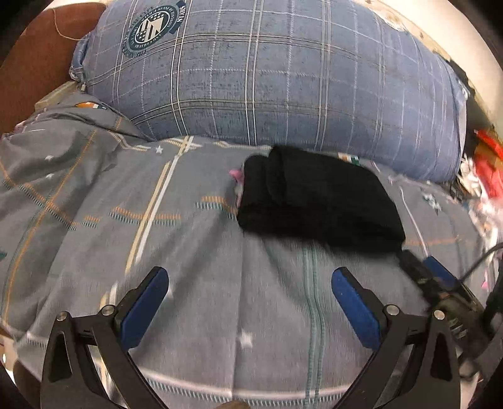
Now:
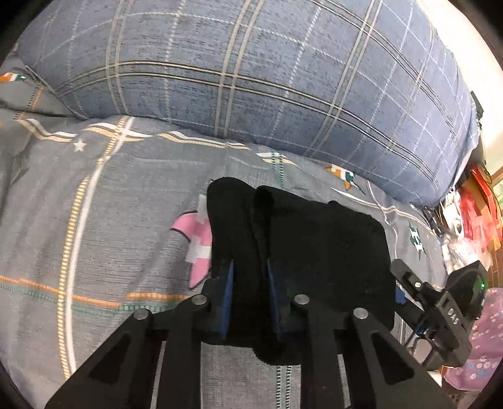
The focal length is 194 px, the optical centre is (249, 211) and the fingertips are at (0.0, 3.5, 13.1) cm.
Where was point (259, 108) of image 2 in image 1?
[273, 119]
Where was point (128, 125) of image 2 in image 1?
[190, 140]
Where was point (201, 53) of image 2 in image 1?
[230, 91]
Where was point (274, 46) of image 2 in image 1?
[271, 78]
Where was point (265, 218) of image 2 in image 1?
[279, 162]
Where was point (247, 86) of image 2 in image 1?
[262, 107]
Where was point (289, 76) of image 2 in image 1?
[286, 95]
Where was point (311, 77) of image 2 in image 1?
[299, 92]
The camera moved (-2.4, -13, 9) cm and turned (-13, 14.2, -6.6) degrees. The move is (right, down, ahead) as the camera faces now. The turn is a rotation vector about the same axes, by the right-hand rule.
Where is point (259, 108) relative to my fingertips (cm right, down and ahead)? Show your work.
Same point in image 1: (273, 119)
Lens distortion: noticeable, but triangulation still works here
Without the rotation = (273, 119) rotated by (13, -14.2, 6.6) degrees = (239, 60)
Disparity in y = 60 − 108 = -48 px
Pixels from centre = 60 − 211 = -151 px
Depth = (focal length × move down − pixels from centre × move ahead) / disparity = (194 × (-13) − (-151) × 9) / (-48) = (-2522 − (-1359)) / (-48) = -1163 / (-48) = 24.2 cm
Right of the camera ≈ 1.4 cm
Down from the camera ≈ -14.4 cm
From the fingertips = (right, down, depth) − fingertips = (1.4, -14.4, 24.2) − (0.0, 3.5, 13.1) = (1.4, -17.9, 11.1) cm
Would closing now pinch that exact spot? no
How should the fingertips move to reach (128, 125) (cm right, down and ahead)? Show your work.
Same point in image 1: (190, 140)
Lens distortion: too large to triangulate
Depth by eye ≈ 20.0 cm
Right of the camera ≈ -16.1 cm
Down from the camera ≈ -11.5 cm
From the fingertips = (right, down, depth) − fingertips = (-16.1, -11.5, 20.0) − (0.0, 3.5, 13.1) = (-16.1, -15.0, 6.9) cm
Would closing now pinch that exact spot? no
